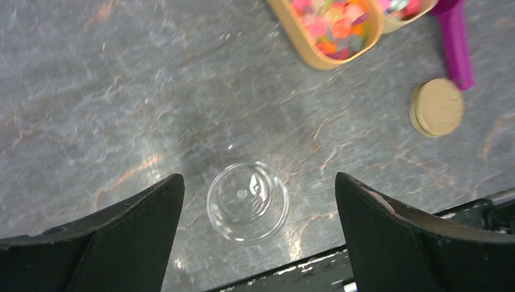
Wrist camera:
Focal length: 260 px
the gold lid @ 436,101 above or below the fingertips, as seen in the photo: Above.
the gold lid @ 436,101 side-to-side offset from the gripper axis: 25.4cm to the right.
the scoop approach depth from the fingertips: 23.2cm.
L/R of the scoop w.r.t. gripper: Right.
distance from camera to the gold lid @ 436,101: 37.1cm.
